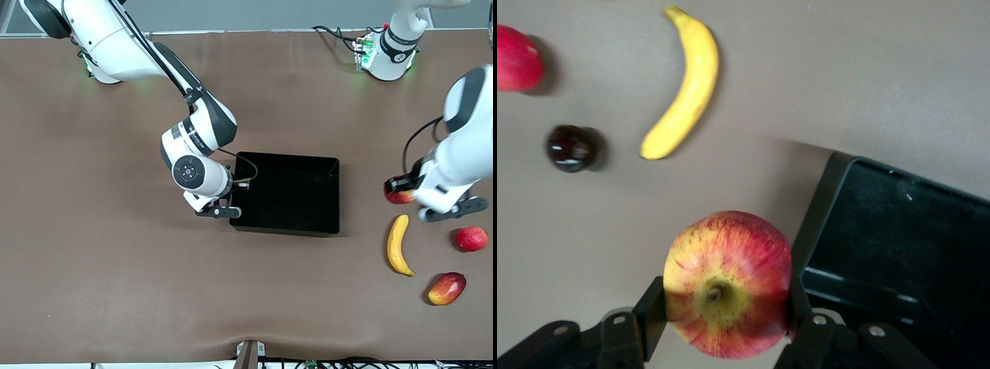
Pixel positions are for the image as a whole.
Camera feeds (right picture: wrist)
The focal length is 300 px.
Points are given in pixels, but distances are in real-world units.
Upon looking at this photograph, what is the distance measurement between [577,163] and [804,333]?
1.221ft

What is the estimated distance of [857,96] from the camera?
389 millimetres

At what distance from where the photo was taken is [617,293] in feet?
1.604

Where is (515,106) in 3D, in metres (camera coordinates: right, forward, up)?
(-0.317, 0.408, 0.112)

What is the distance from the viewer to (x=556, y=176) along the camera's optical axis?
435mm

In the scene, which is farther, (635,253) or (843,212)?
(635,253)

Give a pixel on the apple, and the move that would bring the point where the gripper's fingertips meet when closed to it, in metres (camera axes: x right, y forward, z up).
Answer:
(728, 282), offset (0.002, -0.030, 0.020)

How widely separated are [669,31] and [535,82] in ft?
0.594

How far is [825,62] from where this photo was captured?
14.90 inches

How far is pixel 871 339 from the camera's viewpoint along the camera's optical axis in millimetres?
102

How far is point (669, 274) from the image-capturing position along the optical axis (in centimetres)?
13.9

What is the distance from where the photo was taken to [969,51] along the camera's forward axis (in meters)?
0.369

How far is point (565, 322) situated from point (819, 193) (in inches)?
13.28

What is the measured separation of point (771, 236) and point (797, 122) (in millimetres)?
285

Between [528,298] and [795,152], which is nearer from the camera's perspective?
[795,152]

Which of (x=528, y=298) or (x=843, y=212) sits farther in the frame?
(x=528, y=298)

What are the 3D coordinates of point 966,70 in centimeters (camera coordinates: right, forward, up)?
(28.0, 37.6, 14.8)

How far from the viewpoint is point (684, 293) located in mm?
135
